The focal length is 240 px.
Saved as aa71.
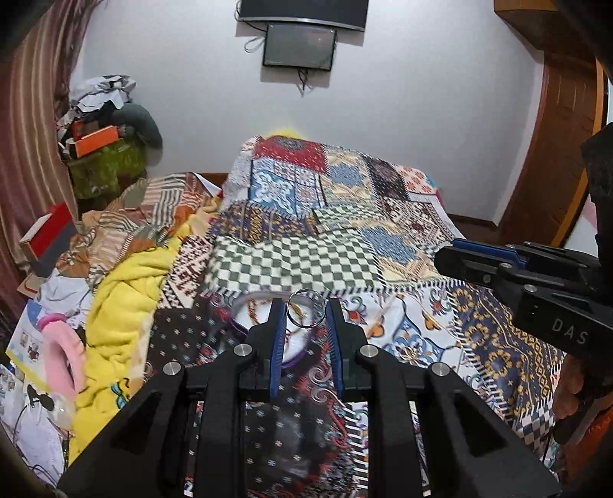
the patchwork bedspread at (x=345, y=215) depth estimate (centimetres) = 56
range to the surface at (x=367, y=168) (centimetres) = 77
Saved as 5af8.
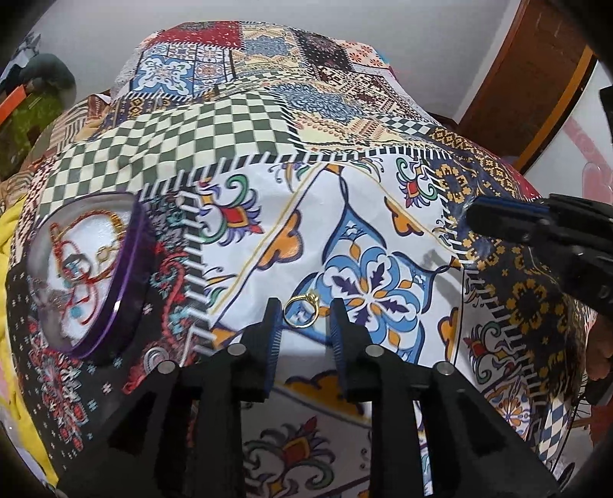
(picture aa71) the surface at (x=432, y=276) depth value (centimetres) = 35
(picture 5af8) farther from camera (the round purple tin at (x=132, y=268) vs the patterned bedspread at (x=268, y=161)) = patterned bedspread
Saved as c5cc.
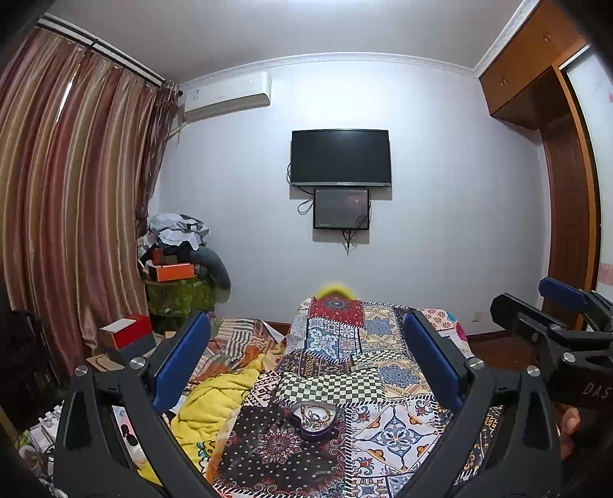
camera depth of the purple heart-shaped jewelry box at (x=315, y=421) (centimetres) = 38
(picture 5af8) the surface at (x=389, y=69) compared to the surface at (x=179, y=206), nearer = surface at (x=179, y=206)
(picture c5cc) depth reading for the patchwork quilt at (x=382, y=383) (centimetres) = 50
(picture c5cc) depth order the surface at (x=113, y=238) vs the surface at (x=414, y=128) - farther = surface at (x=414, y=128)
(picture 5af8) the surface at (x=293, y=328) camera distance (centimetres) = 12
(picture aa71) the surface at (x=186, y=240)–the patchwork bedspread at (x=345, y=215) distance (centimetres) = 36
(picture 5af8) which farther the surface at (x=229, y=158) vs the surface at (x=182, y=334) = surface at (x=229, y=158)
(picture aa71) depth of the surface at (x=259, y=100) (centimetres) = 122
